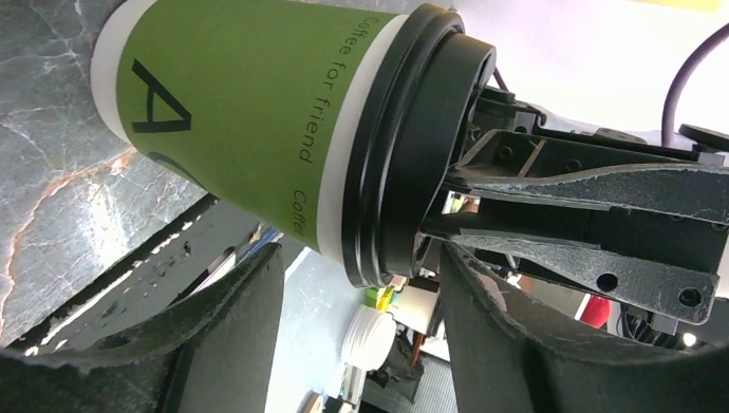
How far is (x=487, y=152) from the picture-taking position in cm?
20.3

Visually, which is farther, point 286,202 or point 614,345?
point 286,202

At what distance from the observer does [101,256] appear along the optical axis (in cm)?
18.5

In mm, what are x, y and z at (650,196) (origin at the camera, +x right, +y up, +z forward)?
(110, 4, 175)

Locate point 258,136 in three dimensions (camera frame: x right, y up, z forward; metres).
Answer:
(-0.029, 0.019, 0.125)

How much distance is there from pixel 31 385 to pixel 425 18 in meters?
0.116

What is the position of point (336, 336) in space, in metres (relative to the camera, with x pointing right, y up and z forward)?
(-0.039, -0.180, 0.639)

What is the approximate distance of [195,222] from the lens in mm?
239

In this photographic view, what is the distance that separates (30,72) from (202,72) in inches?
2.09

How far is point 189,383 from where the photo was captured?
6.9 centimetres

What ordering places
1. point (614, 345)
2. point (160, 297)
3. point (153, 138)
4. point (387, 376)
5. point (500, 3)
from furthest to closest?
point (387, 376) > point (500, 3) > point (160, 297) > point (153, 138) > point (614, 345)

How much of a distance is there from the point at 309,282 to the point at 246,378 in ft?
1.144

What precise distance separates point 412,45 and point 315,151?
3.8 centimetres

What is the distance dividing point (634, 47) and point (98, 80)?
2.385 feet

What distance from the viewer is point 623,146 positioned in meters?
0.203

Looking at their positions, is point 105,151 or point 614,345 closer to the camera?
point 614,345

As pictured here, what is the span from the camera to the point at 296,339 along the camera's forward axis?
465 millimetres

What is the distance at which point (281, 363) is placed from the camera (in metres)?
0.446

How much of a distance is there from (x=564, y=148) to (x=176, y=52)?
0.162 metres

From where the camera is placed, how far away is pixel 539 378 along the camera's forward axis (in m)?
0.063

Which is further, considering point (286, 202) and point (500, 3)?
point (500, 3)

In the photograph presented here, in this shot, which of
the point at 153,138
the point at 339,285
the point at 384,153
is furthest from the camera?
the point at 339,285

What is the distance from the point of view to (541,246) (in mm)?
169
